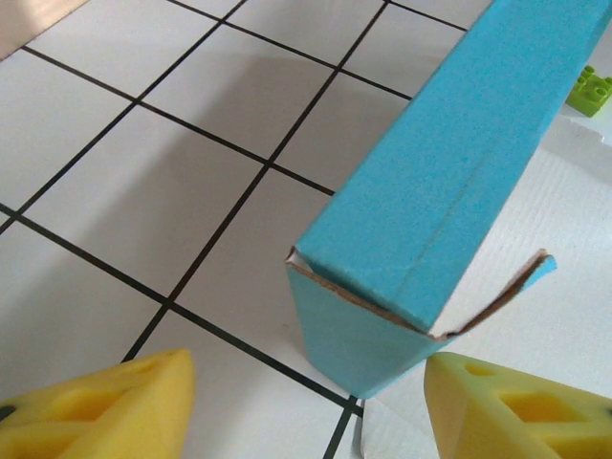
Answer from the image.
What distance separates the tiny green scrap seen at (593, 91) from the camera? ~26.5 centimetres
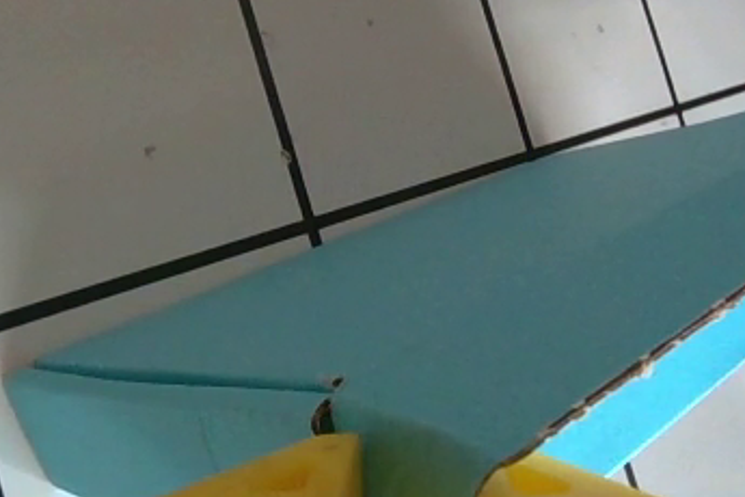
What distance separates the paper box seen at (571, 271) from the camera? ~13.6 centimetres
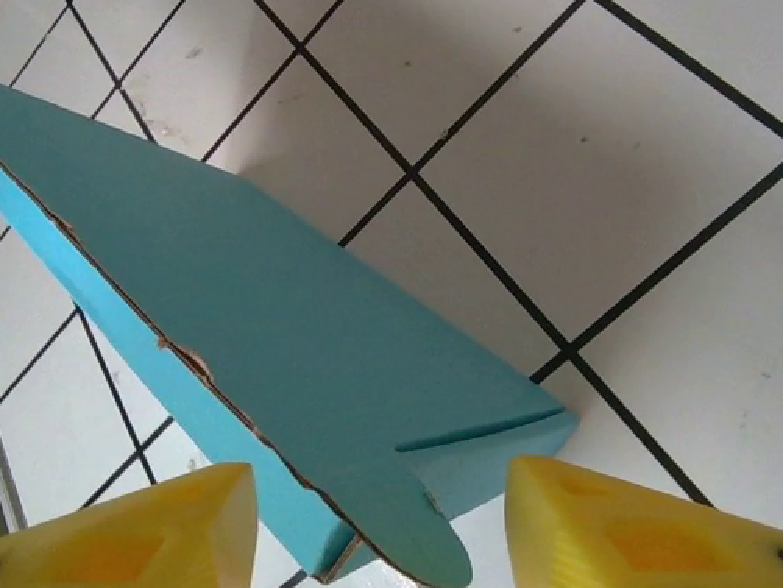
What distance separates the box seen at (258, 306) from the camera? ~14.9 centimetres
